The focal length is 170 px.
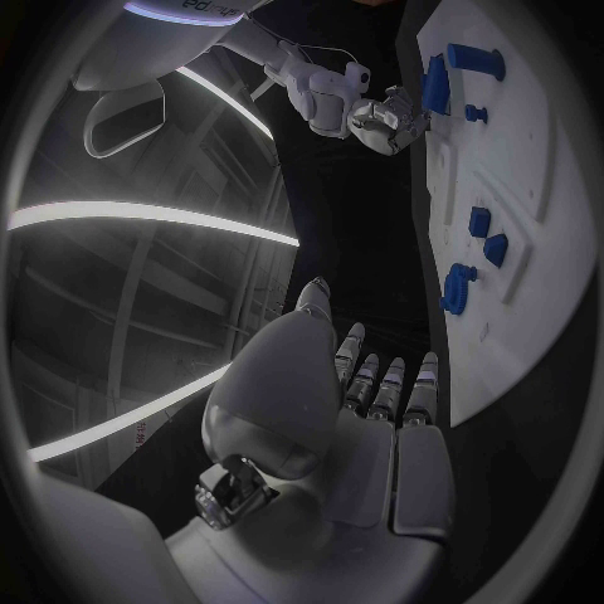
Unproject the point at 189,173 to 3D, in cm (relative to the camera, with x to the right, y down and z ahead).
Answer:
(-153.5, -138.5, 171.2)

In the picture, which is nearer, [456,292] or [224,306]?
[456,292]

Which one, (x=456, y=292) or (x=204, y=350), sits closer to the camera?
(x=456, y=292)

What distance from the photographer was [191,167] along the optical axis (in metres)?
1.722

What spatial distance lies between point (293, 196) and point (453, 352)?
1551 mm

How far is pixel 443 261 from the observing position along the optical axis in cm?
25.6

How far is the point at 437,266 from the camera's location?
0.978 ft

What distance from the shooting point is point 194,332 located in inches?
83.76

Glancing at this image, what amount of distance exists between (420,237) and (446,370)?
38.5 cm

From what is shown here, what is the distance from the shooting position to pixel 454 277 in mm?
178

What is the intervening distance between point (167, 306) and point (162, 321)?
0.175m

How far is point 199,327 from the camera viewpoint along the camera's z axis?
2187 mm

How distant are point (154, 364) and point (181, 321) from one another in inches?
26.71

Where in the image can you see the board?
(527,188)

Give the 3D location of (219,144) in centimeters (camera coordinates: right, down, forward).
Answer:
(-127.5, -190.8, 194.7)

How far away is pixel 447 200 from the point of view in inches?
7.47

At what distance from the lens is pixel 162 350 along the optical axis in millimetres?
1866
